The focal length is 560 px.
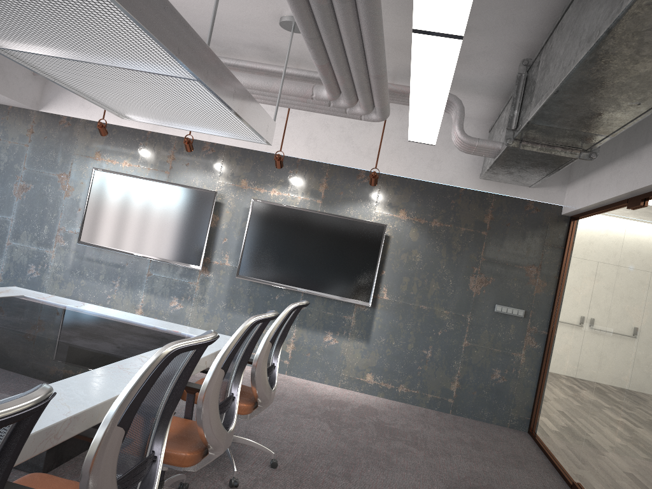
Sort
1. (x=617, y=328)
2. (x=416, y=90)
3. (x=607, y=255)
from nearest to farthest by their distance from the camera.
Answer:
(x=416, y=90), (x=617, y=328), (x=607, y=255)

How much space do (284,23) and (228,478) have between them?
11.6 ft

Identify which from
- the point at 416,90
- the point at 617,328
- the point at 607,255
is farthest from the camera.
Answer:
the point at 607,255

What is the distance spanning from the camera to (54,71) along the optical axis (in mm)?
3716

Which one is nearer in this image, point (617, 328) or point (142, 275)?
point (617, 328)

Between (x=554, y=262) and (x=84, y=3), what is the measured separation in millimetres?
5427

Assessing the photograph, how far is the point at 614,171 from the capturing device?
4.85 metres

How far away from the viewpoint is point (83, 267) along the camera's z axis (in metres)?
7.03

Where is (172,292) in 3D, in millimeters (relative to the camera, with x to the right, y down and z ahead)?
(-1868, 584, 6859)

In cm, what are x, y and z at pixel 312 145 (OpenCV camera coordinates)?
(-16, -117, 670)

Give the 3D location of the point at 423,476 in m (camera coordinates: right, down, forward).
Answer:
(0.74, 1.75, 4.25)

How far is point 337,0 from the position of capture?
2930 millimetres

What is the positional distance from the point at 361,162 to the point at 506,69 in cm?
217

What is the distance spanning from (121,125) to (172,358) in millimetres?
6020

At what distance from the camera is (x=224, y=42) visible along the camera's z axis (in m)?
5.62

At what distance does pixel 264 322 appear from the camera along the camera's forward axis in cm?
296

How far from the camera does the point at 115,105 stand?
14.7 feet

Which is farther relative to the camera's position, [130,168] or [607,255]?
[130,168]

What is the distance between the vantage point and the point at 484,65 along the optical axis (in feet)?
15.9

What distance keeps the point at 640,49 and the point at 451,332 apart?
429cm

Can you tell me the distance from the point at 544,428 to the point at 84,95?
5274 millimetres

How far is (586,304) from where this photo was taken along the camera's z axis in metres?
5.25

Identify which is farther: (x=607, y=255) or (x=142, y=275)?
(x=142, y=275)
